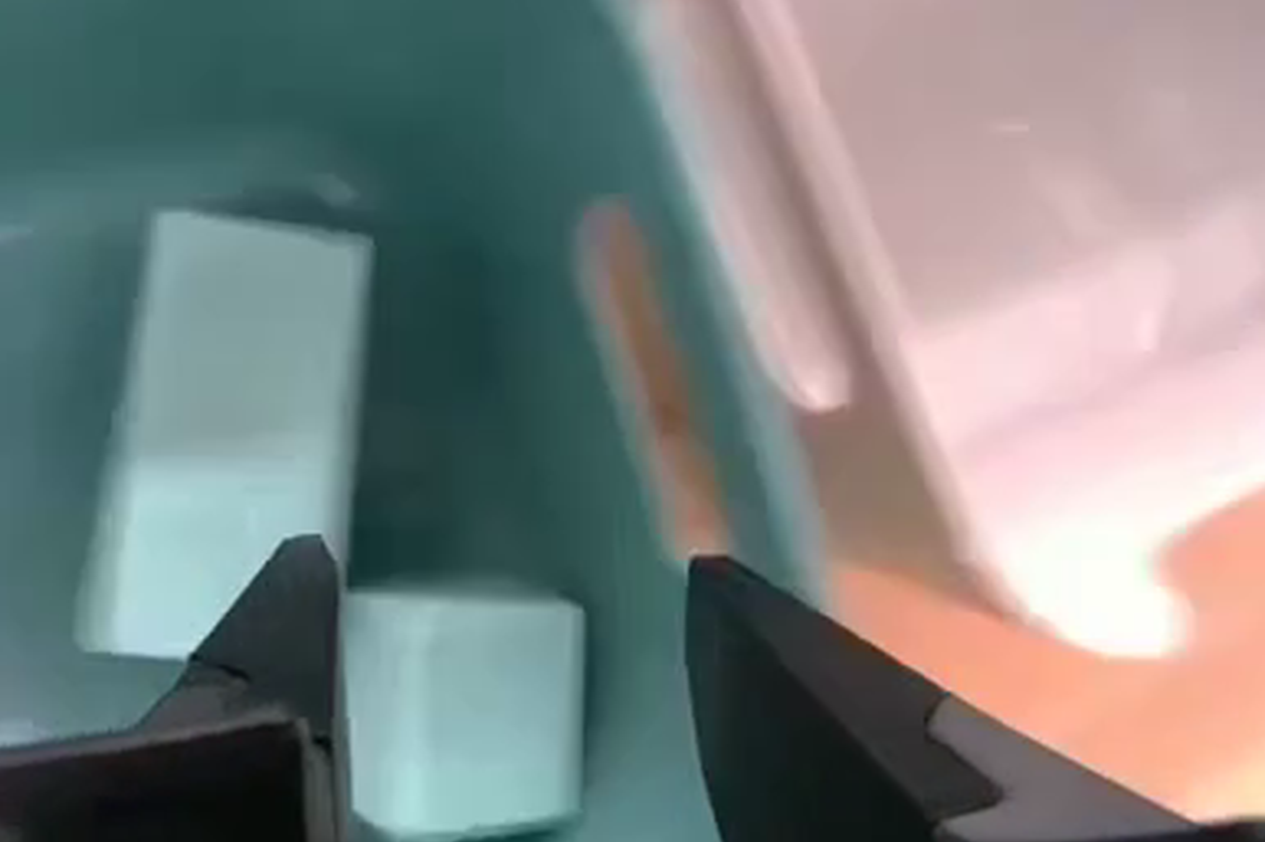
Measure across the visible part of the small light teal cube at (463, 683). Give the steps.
Real size ~ 3.5 cm
Edge pixels: (463, 584), (463, 840)
Apparent size = 840 - 584 = 256 px
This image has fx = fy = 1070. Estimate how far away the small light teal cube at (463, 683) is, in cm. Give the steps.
Distance = focal length * real size / apparent size = 1070 * 3.5 / 256 = 14.6 cm
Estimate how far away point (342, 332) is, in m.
0.15
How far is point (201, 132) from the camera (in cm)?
16.4
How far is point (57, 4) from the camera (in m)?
0.13
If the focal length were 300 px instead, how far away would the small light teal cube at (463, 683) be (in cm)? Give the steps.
Distance = focal length * real size / apparent size = 300 * 3.5 / 256 = 4.1 cm
